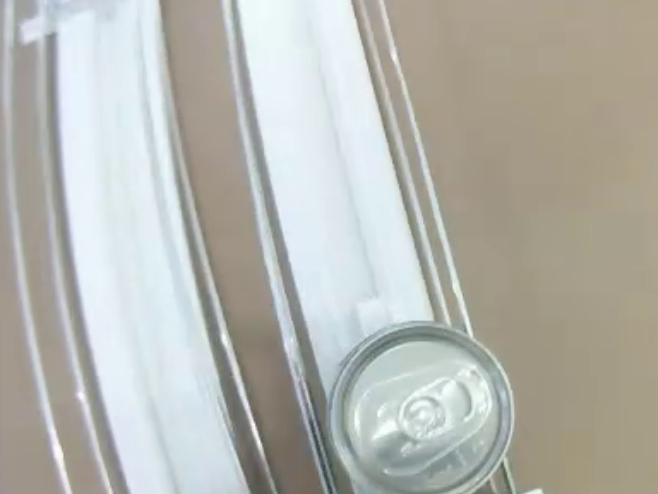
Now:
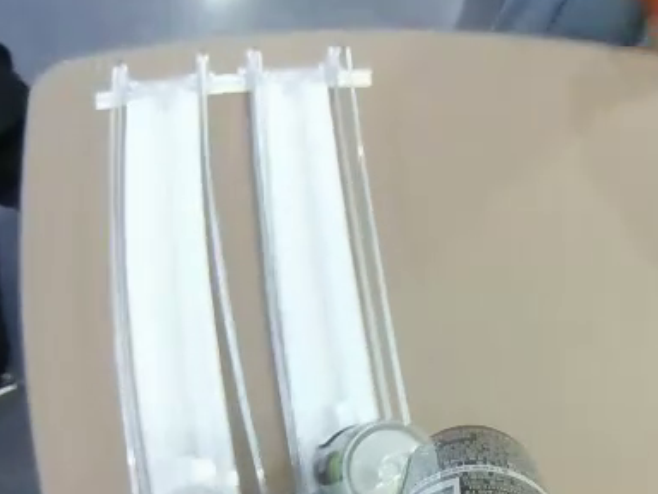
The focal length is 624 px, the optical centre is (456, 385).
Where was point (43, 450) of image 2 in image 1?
out of view
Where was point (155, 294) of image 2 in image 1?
[116, 283]
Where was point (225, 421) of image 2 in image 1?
[236, 455]
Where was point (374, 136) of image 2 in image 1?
[414, 3]
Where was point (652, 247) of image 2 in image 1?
out of view
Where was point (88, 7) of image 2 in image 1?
out of view
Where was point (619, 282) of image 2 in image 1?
out of view
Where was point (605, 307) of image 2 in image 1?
out of view
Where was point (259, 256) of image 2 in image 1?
[259, 202]
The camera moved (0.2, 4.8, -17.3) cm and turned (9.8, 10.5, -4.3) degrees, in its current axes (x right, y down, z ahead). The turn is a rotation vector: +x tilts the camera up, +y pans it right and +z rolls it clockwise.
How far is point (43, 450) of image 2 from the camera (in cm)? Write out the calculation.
Match in image 1: out of view, so can't triangulate
Estimated depth ≈ 39.6 cm
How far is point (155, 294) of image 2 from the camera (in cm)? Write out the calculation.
Match in image 1: (116, 283)
Lens distortion: too large to triangulate
Estimated depth ≈ 43.6 cm
